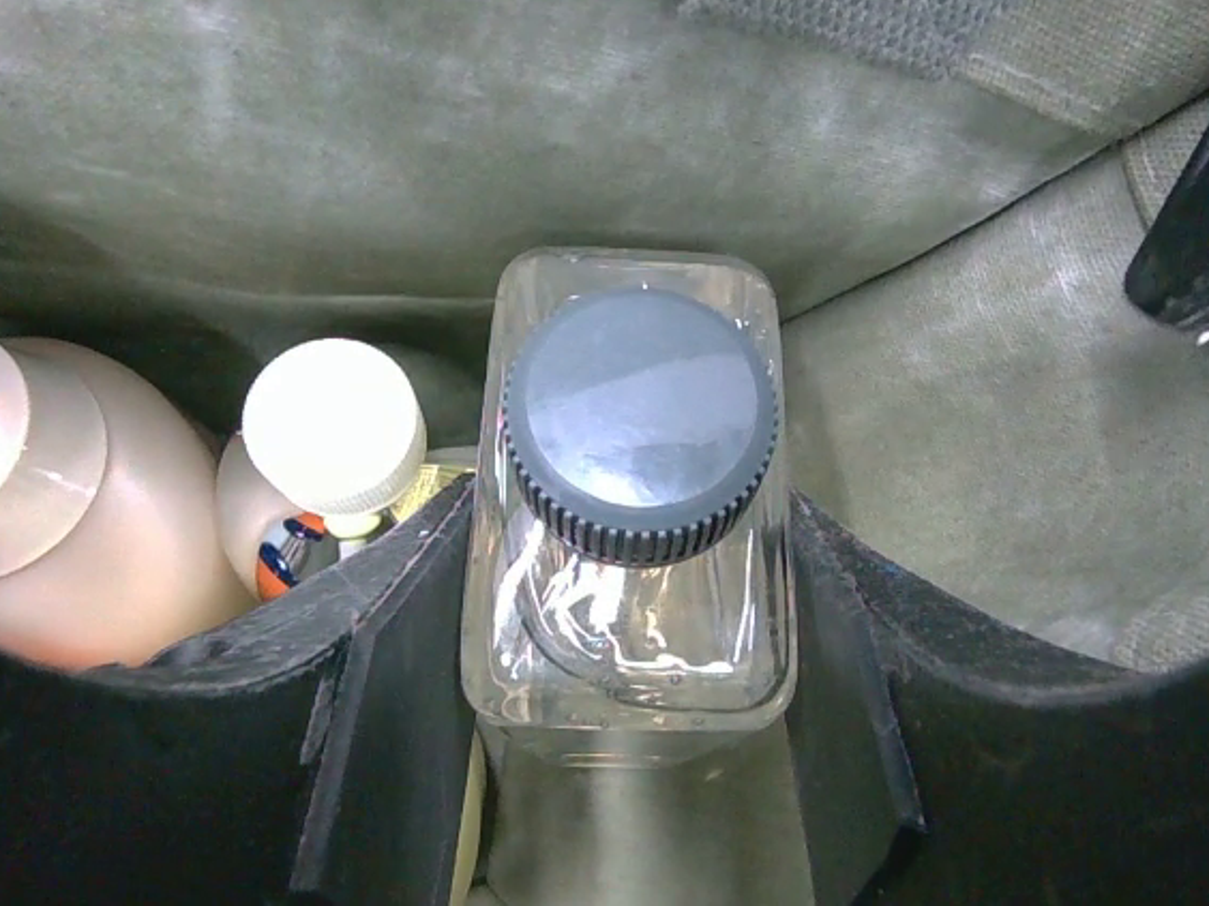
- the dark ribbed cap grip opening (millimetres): 33
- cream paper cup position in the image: not in the image
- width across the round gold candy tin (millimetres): no round gold candy tin in view
